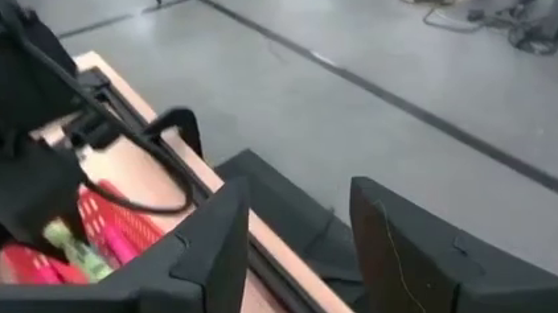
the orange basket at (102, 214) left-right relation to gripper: left
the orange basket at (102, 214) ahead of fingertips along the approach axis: 281mm
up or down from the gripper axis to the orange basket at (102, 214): down
